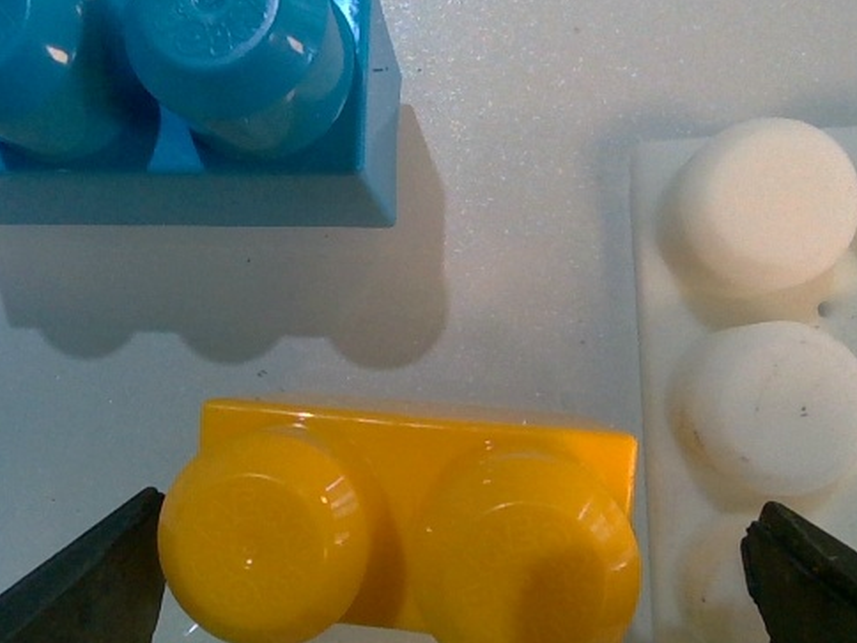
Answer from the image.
**Measured only along the gripper's pointing direction, how far away from the fingertips is the blue plastic brick located at 156,176?**
approx. 1.2 inches

**Estimate the sideways and vertical offset of the blue plastic brick located at 156,176 from the gripper's line of sight.**
1.8 inches to the left, 1.6 inches up

**Quick one: fingertip distance to the yellow block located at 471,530?**
approx. 0.9 inches

